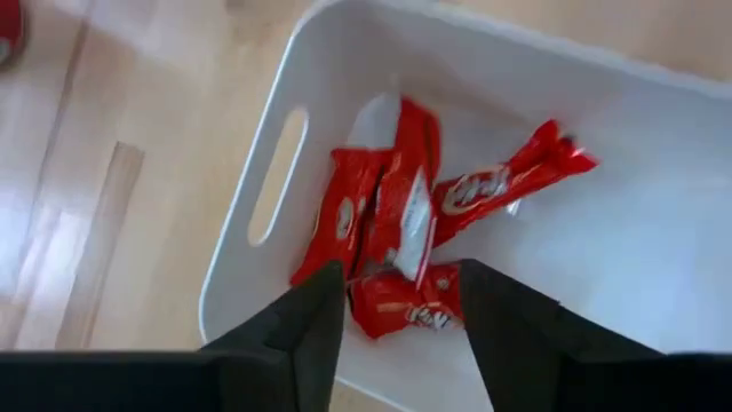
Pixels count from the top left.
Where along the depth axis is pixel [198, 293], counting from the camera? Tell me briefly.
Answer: Approximately 22 centimeters.
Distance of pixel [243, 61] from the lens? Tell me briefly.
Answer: About 22 centimeters from the camera.
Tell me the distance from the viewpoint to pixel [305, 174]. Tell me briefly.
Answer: Close to 17 centimeters.
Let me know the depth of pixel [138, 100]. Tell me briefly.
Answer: Close to 23 centimeters.
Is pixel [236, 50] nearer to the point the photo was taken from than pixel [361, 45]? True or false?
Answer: false
